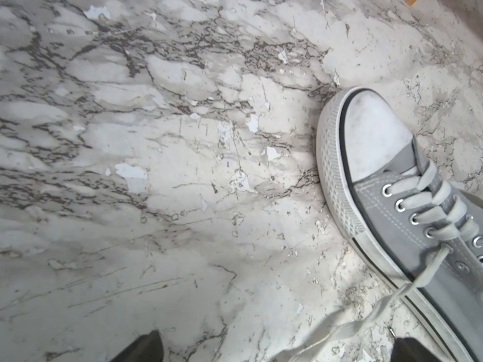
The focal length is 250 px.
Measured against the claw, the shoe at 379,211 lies right.
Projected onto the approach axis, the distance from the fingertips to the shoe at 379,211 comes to 8.7 cm.
